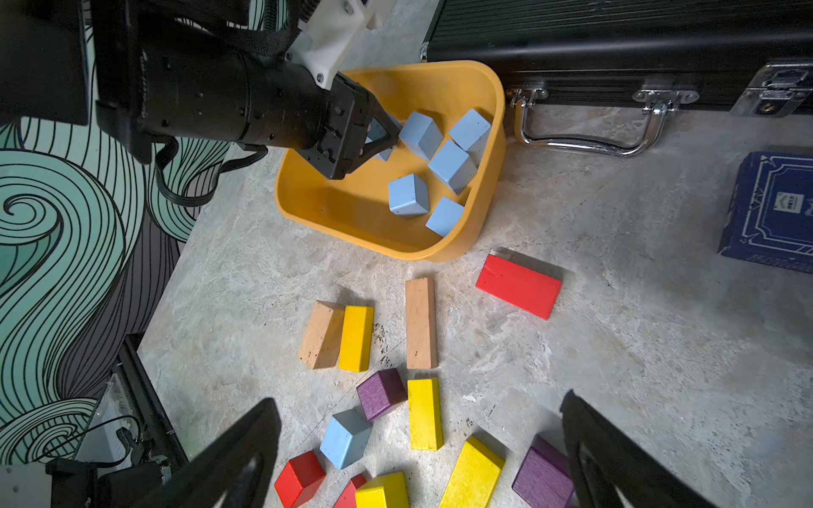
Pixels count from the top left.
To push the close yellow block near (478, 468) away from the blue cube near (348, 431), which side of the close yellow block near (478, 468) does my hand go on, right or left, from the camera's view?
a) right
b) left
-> b) left
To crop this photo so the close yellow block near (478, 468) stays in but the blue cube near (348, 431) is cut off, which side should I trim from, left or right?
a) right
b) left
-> b) left
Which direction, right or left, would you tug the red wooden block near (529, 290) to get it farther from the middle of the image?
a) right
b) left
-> a) right
